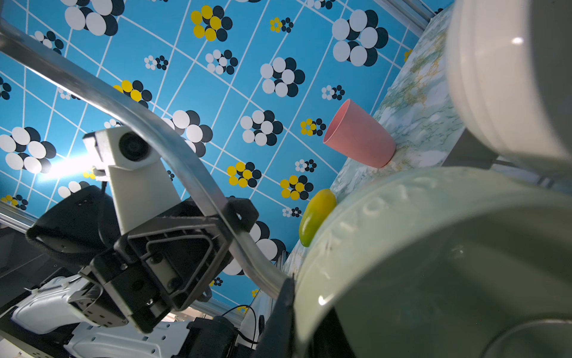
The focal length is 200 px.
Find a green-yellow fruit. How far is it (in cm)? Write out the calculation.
Position in the image: (322, 203)
Edge pixels: (299, 237), (331, 191)
Span in pixels = √((331 − 299)² + (237 − 191)²) = 56 px
Real span ≈ 11.4 cm
Distance = focal length × real span / span in pixels = 200 × 11.4 / 56 = 40.7 cm
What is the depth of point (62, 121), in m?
0.57
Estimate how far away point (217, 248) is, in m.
0.13
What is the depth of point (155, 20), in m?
0.51
